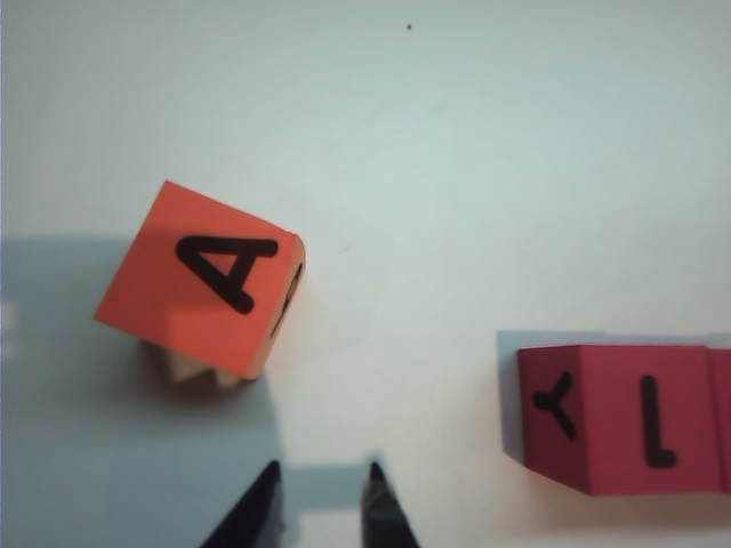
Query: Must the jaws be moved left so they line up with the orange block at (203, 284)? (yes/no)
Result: Yes
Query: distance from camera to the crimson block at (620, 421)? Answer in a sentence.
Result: As far as I can tell, the crimson block at (620, 421) is 0.18 m from the camera.
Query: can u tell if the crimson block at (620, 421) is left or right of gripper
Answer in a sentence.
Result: To center on the crimson block at (620, 421), the arm must translate right.
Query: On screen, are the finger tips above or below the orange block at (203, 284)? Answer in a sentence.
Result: The finger tips appear below the orange block at (203, 284) in the frame.
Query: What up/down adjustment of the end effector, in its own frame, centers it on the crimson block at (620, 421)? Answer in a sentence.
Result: The up/down move of the end effector in its own frame that lines it up with the crimson block at (620, 421) is 0.05 m down.
